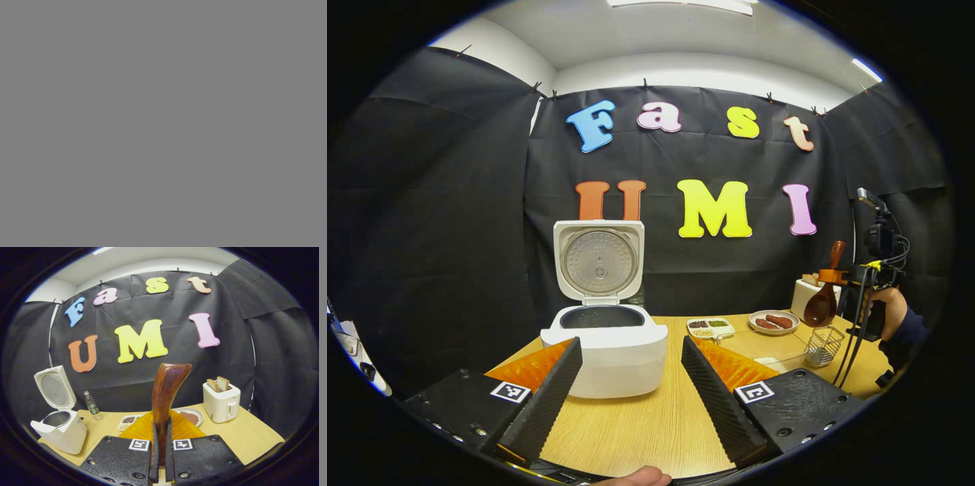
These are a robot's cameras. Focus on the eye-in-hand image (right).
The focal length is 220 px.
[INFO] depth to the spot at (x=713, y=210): 90.5 cm.
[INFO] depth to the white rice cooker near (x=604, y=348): 29.0 cm.
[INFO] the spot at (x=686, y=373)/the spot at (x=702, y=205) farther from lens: The spot at (x=702, y=205).
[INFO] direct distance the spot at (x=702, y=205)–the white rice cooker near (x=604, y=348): 77.7 cm.
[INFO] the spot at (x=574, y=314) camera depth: 49.4 cm.
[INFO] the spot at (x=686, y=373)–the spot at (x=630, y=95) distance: 135.3 cm.
